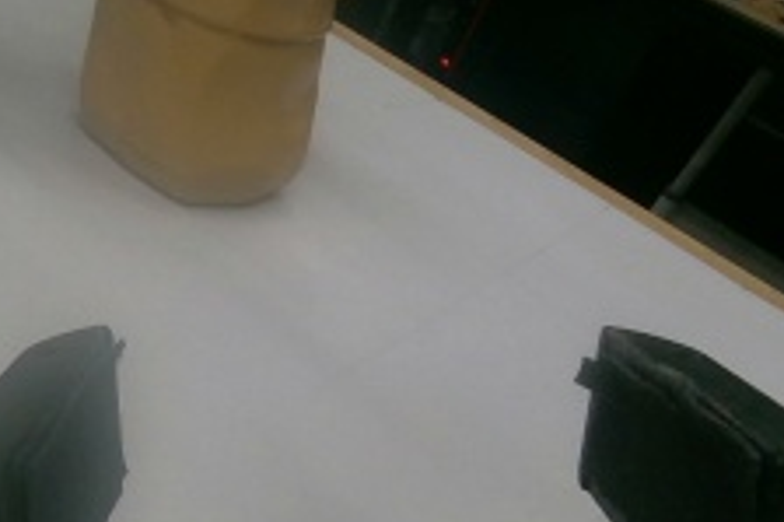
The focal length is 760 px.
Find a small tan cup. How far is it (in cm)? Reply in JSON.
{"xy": [208, 22], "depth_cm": 22.4}
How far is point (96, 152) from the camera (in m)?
0.264
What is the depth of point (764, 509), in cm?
7.1
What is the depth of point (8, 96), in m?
0.273
